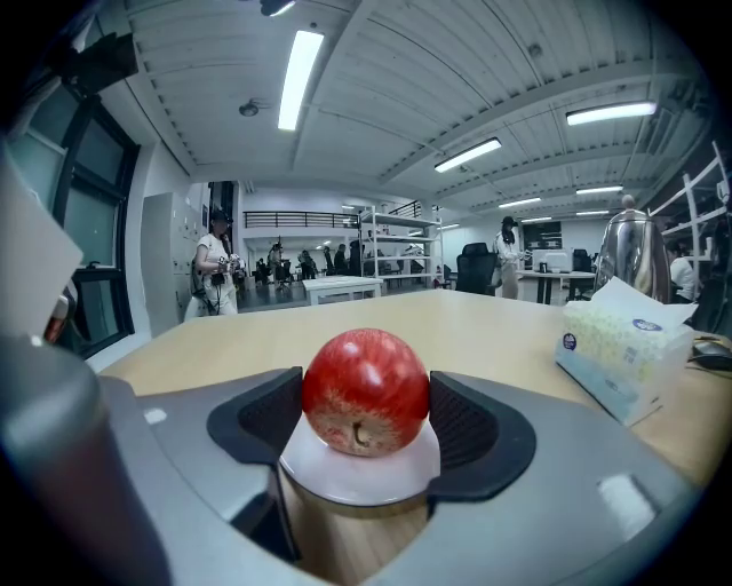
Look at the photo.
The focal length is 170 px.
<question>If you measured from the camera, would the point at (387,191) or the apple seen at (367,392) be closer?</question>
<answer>the apple seen at (367,392)</answer>
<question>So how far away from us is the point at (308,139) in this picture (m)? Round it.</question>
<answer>2.0 metres</answer>
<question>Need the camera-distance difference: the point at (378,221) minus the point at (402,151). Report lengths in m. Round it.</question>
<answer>1.0 metres</answer>
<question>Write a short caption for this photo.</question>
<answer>Gripper grasping a red apple</answer>
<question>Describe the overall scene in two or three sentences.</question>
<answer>A gripper with black ridged pads holds a red fruit over a light wooden table. A tissue box and a shiny metal kettle-like vessel stand to the right. Behind the table is a large indoor workspace with people, shelves, desks and bright ceiling lights.</answer>
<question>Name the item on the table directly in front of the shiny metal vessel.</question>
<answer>The tissue box</answer>
